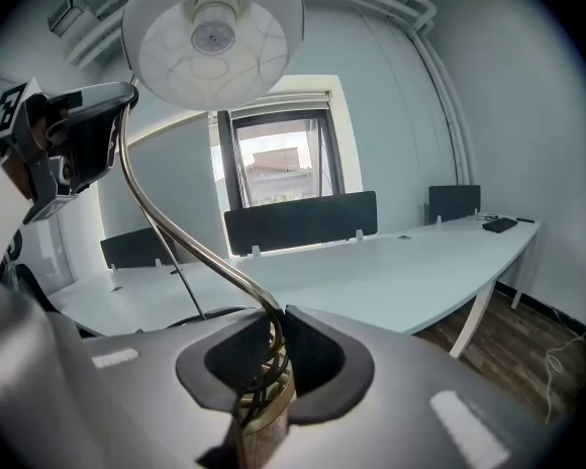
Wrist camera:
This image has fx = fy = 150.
### How far away from the viewer does the table at pixel (385, 275) sit?
A. 302.5 cm
B. 81.4 cm
C. 156.9 cm
D. 42.2 cm
D. 42.2 cm

### How far away from the viewer does the point at (229, 152) sit?
A. 89.8 cm
B. 51.1 cm
A. 89.8 cm

### How far away from the viewer does the point at (340, 256) sit?
A. 32.6 cm
B. 62.6 cm
C. 230.6 cm
D. 120.2 cm
B. 62.6 cm

### How far away from the viewer does the point at (313, 238) sit?
A. 76.6 cm
B. 29.5 cm
C. 47.5 cm
A. 76.6 cm

### How far away from the viewer does the point at (254, 179) sit?
A. 80.6 cm
B. 180.2 cm
C. 120.5 cm
D. 269.4 cm
C. 120.5 cm

